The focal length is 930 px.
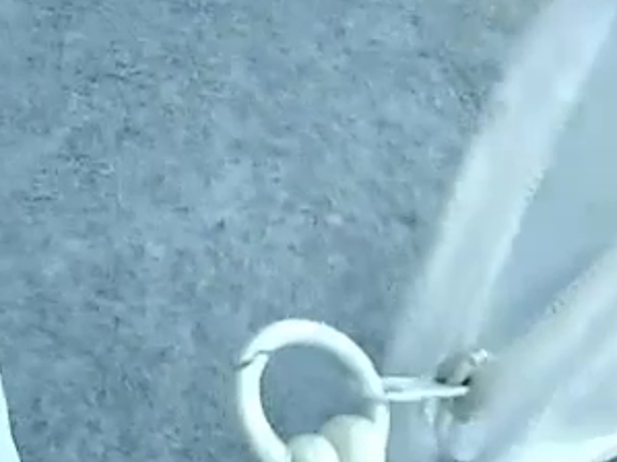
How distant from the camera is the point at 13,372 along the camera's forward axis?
27.1 centimetres

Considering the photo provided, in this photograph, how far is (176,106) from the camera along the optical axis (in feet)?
1.14

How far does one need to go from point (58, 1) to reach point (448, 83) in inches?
6.05

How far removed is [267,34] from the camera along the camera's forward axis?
37.9 centimetres

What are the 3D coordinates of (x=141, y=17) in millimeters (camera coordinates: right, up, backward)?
(-64, 82, -379)

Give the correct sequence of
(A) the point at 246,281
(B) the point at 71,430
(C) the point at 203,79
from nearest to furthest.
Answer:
(B) the point at 71,430 < (A) the point at 246,281 < (C) the point at 203,79

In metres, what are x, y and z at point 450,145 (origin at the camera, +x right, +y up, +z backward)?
(0.053, 0.032, -0.347)

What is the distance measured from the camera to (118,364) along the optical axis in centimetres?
27.5

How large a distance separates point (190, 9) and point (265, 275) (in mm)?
135

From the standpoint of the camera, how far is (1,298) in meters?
0.29

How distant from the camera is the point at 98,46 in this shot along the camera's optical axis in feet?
1.20

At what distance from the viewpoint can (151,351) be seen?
0.28 meters

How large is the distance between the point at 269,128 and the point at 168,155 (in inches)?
1.50

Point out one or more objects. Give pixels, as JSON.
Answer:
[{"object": "ring", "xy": [308, 397]}]

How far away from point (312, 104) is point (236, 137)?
0.111ft

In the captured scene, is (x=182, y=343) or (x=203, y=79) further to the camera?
(x=203, y=79)

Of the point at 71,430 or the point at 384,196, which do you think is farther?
the point at 384,196

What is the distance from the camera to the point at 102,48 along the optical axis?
365 millimetres
